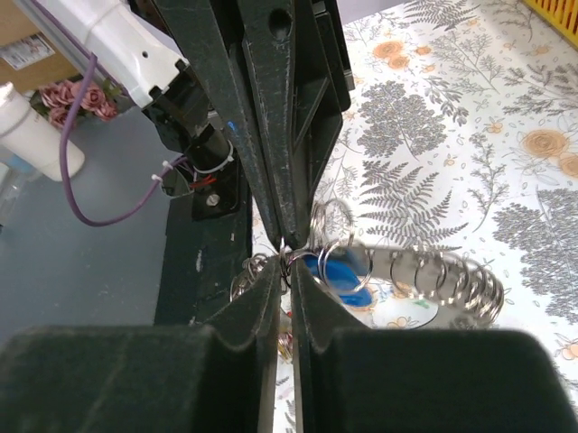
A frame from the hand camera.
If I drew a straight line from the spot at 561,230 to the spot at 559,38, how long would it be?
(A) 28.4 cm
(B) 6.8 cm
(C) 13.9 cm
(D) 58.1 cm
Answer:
A
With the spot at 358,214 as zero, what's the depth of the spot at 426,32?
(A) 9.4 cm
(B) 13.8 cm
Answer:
B
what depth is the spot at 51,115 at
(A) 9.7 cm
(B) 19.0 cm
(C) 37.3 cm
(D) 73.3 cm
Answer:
D
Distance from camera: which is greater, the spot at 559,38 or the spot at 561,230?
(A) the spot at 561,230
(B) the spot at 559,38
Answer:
B
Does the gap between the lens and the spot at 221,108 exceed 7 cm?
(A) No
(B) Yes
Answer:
B
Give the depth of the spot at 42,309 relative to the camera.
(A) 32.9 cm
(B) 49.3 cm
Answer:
B
